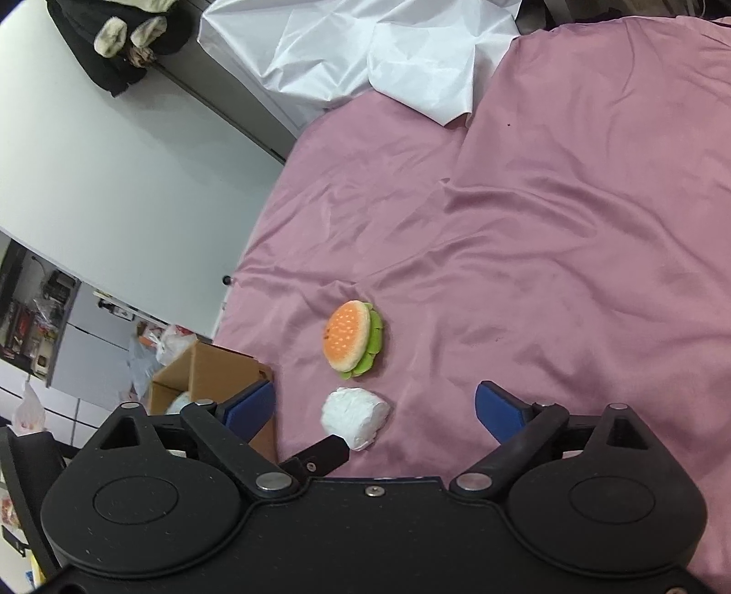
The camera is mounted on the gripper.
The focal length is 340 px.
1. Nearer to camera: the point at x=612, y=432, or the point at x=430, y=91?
point at x=612, y=432
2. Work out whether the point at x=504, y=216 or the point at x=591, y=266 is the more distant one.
point at x=504, y=216
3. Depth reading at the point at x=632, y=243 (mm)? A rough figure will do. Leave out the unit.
162
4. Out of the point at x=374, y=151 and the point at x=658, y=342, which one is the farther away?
point at x=374, y=151
